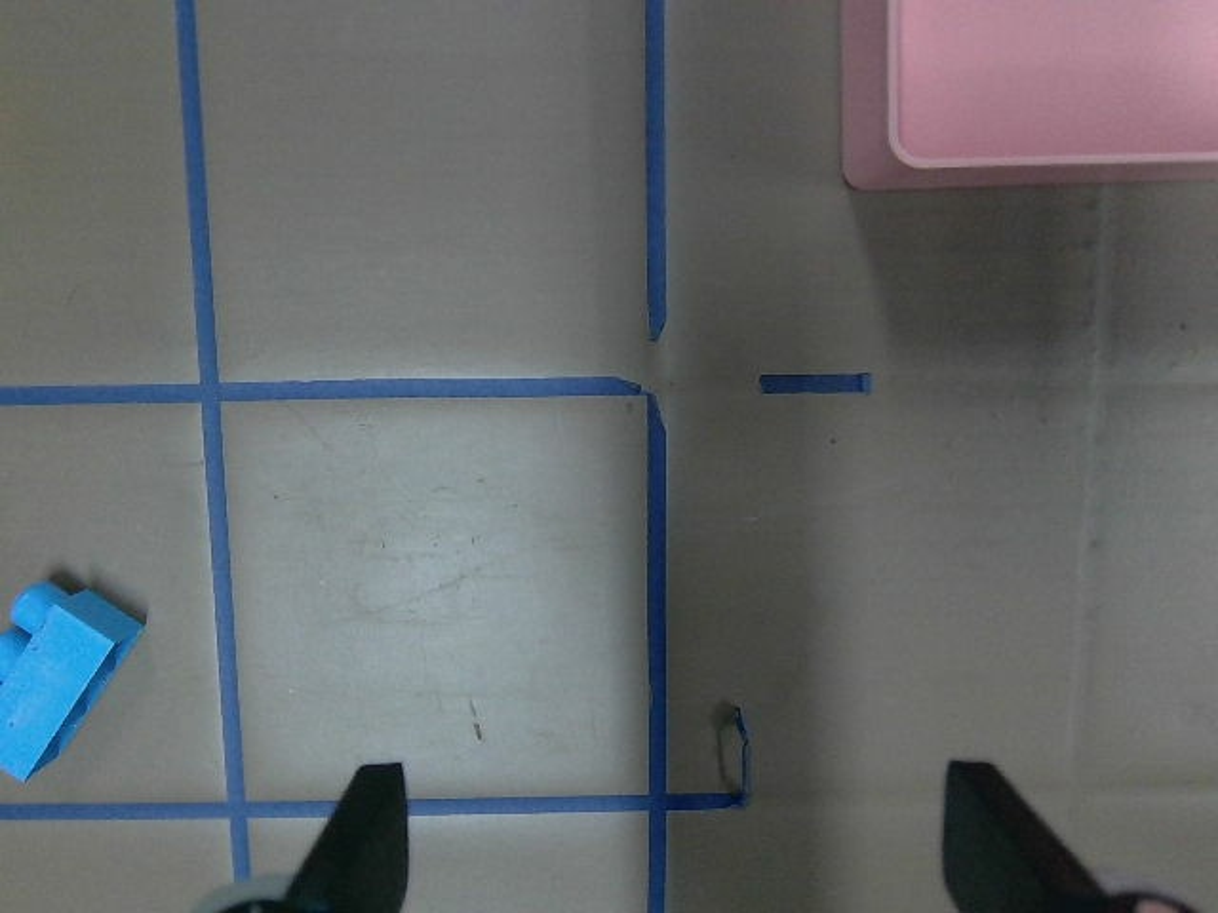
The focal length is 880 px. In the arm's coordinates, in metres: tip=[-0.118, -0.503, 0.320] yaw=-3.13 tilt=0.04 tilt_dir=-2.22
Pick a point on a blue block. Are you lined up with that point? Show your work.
Blue block: at (65, 645)
Where the gripper would land: (626, 517)
Error right in the image ≈ -0.294 m
Error up in the image ≈ -0.057 m
Image right, in the arm's axes = (cos(yaw), sin(yaw)) = (cos(-3.13), sin(-3.13)) = (-1.000, -0.012)
Image up, in the arm's axes = (-sin(yaw), cos(yaw)) = (0.012, -1.000)
Move = error right * image right + error up * image up = -0.294 * (-1.000, -0.012) + (-0.057) * (0.012, -1.000) = (0.293, 0.061) m
Goal = tip + move = (-0.118, -0.503) + (0.293, 0.061) = (0.175, -0.442) m
Length of the move = sqrt(0.293^2 + 0.061^2) = 0.299 m
Lined up (within 0.02 m)? 0.299 >= 0.02, so no
